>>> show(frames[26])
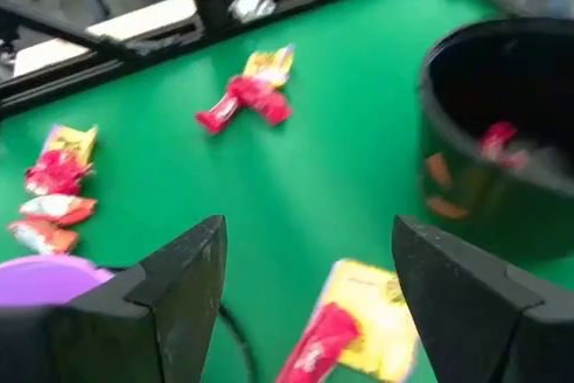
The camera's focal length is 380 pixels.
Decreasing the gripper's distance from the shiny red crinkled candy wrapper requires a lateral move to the left.
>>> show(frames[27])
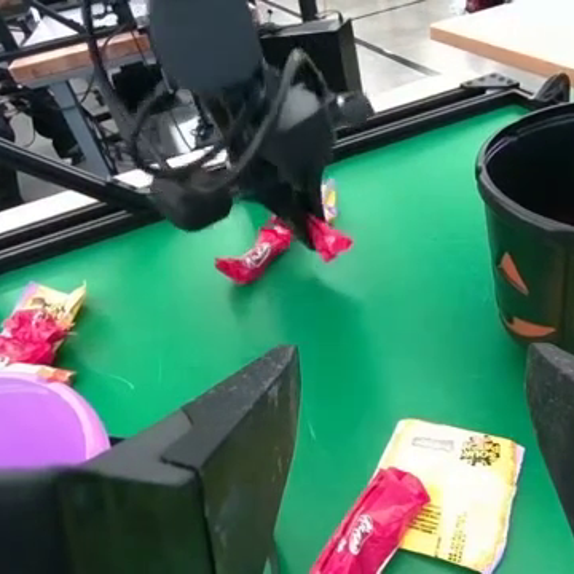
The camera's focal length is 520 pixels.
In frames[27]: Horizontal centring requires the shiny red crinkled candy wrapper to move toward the left.
